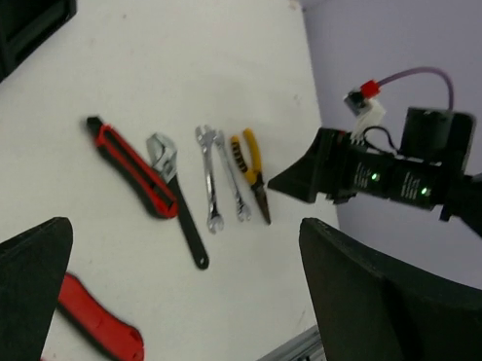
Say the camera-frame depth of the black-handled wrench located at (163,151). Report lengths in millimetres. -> 484 millimetres
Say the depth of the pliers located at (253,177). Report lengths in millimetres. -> 611 millimetres
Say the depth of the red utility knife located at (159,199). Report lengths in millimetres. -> 454 millimetres
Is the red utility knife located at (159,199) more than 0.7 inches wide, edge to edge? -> yes
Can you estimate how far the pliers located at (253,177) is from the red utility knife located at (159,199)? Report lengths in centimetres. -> 20.9 centimetres
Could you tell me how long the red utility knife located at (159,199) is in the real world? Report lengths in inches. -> 6.0 inches
